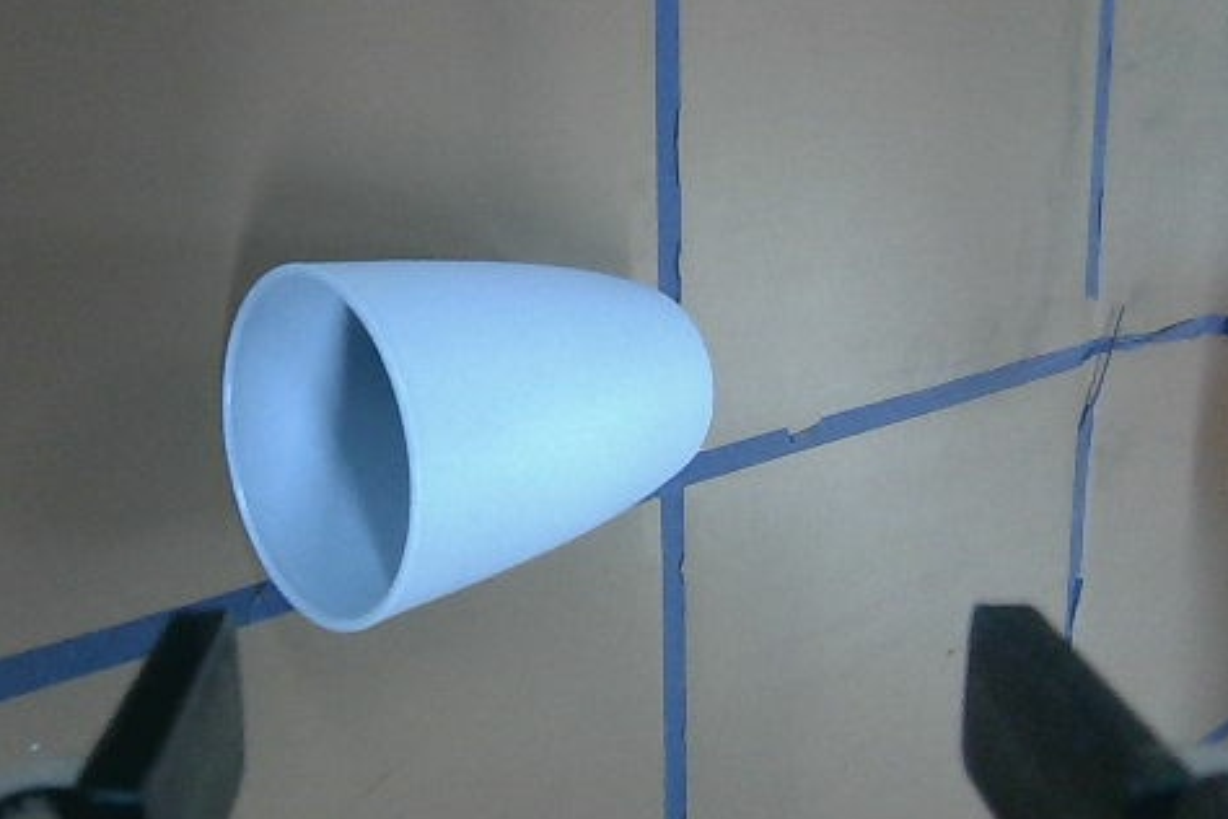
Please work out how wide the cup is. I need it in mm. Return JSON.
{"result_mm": 70}
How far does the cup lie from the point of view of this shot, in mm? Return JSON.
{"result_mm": 230}
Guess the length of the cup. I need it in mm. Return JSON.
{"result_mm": 119}
